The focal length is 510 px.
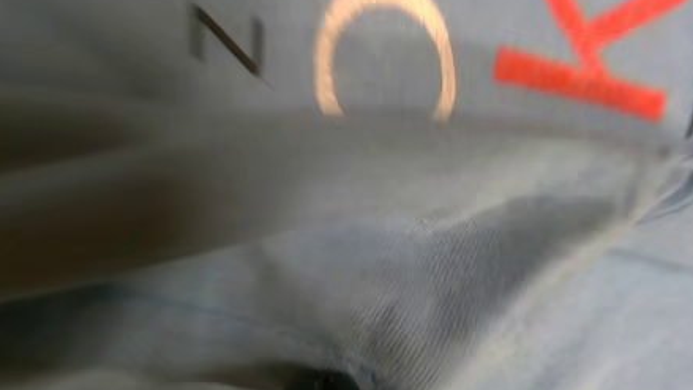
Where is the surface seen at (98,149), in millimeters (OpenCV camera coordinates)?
(-46, -9, 94)

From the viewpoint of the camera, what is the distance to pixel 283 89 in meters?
0.105

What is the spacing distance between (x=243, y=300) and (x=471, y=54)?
7.5 centimetres

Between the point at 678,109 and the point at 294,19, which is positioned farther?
the point at 678,109

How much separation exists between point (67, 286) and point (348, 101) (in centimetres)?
6.7

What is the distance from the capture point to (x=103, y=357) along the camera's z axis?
3.96 inches

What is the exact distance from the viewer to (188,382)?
0.350ft

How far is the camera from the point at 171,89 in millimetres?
97

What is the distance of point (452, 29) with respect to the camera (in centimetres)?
11.7

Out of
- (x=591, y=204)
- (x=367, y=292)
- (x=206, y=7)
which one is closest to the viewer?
(x=206, y=7)

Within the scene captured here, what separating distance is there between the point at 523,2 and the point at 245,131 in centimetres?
7.2

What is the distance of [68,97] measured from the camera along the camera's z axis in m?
0.091

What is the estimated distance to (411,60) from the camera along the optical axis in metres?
0.114

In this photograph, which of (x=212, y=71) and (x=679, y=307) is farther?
(x=679, y=307)

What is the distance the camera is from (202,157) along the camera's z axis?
0.101m

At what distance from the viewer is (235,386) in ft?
0.358

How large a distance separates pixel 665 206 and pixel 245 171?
119 millimetres

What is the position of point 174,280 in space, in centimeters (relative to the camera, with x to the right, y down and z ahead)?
(-3.5, 1.7, 10.3)

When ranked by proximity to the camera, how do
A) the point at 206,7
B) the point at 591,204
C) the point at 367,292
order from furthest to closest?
1. the point at 591,204
2. the point at 367,292
3. the point at 206,7

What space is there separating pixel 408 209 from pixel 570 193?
47 mm

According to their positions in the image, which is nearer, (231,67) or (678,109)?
(231,67)

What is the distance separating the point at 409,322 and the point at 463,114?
5.0 cm

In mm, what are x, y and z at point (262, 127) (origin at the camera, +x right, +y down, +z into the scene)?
(-17, -14, 105)
